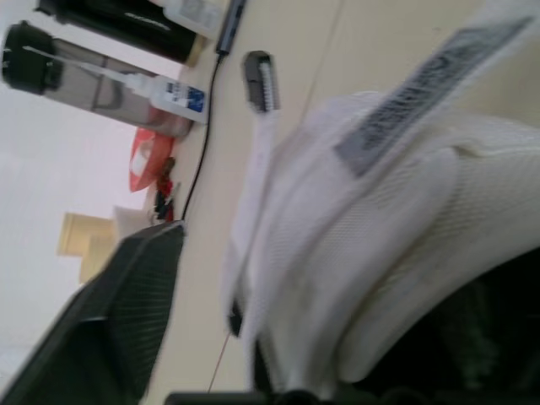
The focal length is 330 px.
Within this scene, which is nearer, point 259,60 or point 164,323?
point 164,323

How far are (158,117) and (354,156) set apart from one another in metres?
0.409

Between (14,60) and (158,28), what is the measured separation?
7.18 inches

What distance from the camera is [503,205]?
0.213ft

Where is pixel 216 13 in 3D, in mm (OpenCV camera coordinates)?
(-74, -253, 440)

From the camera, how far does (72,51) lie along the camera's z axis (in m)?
0.393

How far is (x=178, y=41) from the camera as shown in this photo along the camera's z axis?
0.481 m

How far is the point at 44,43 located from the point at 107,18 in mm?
91

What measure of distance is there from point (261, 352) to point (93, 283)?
4.6cm

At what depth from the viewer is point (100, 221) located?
0.529 m

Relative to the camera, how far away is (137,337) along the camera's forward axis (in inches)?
2.75

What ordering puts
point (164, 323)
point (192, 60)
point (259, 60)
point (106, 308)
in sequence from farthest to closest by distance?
point (192, 60) → point (259, 60) → point (164, 323) → point (106, 308)

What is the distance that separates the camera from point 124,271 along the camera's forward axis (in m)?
0.068

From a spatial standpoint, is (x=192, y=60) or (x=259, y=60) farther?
(x=192, y=60)

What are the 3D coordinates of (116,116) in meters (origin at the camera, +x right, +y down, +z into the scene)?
(-0.195, -0.108, 0.413)

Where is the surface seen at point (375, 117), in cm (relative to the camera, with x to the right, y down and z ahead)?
(2.4, -2.0, 7.6)

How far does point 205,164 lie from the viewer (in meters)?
0.374

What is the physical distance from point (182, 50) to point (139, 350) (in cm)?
50.4

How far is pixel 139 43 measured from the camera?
0.467 meters

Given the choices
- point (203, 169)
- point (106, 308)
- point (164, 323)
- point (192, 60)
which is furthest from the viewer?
point (192, 60)

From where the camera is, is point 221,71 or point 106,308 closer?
point 106,308

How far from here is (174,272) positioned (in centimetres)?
9.3
